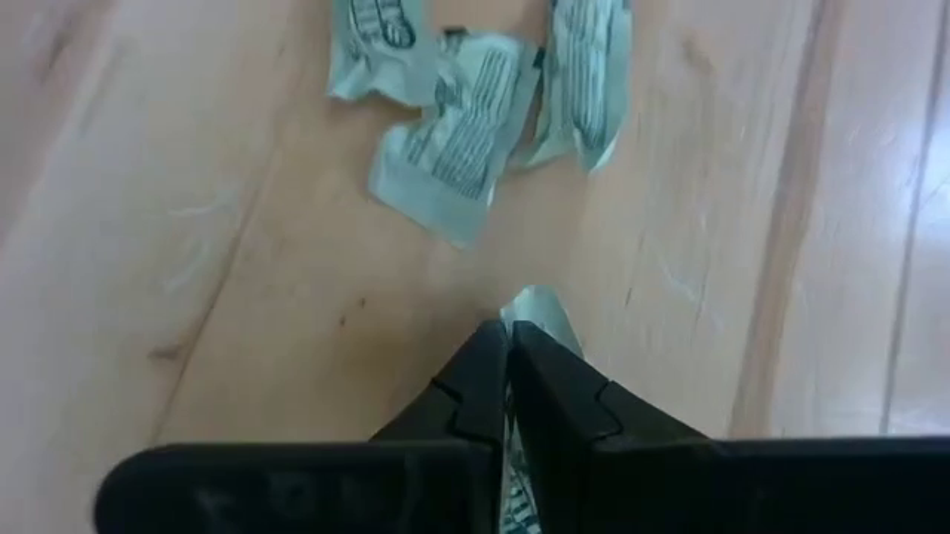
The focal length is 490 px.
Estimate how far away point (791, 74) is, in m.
0.140
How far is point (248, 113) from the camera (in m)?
0.116
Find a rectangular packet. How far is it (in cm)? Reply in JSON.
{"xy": [383, 52], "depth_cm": 11.2}
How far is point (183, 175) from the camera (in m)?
0.112
